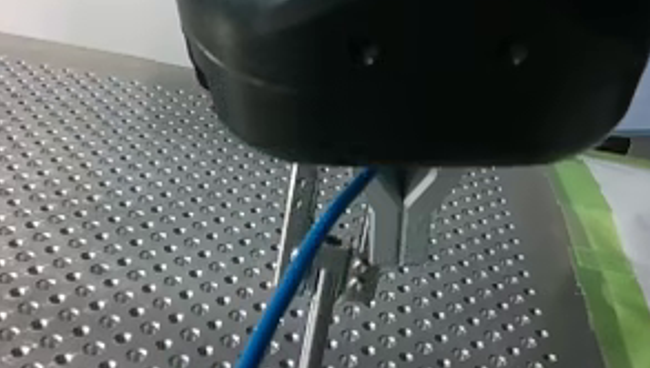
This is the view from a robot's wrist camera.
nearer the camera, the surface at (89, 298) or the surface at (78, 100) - The surface at (89, 298).
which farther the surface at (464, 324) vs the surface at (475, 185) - The surface at (475, 185).
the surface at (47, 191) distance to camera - 17.1 inches.
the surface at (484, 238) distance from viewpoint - 18.3 inches.
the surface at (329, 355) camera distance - 13.3 inches.
